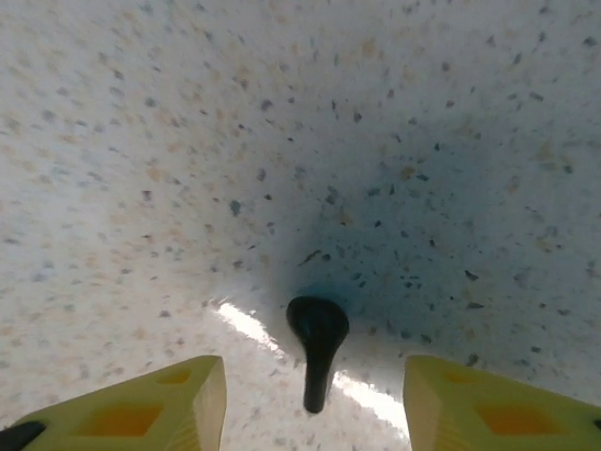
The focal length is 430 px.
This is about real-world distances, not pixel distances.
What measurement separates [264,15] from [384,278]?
74 mm

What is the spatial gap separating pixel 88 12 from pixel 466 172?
0.114 m

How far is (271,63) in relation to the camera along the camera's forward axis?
0.110 m

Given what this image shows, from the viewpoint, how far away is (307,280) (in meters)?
0.115

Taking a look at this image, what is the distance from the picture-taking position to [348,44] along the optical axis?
105 millimetres

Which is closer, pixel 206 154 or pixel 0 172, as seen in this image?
pixel 206 154

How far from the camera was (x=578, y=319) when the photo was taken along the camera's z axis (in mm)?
99

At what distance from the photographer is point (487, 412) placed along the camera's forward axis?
7.0cm

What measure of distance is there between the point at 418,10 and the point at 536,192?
5.1 cm

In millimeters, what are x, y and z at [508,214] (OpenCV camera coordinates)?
(49, -3, 100)

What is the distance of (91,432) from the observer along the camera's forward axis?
0.067 metres

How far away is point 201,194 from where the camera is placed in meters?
0.121

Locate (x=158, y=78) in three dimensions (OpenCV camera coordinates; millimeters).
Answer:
(-40, -41, 119)

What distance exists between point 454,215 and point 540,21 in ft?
0.154

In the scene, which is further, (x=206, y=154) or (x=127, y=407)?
(x=206, y=154)

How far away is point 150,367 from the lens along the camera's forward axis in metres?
0.133

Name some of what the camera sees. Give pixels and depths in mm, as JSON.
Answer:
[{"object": "black stemmed earbud", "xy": [318, 344], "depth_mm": 106}]

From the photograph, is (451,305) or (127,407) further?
(451,305)
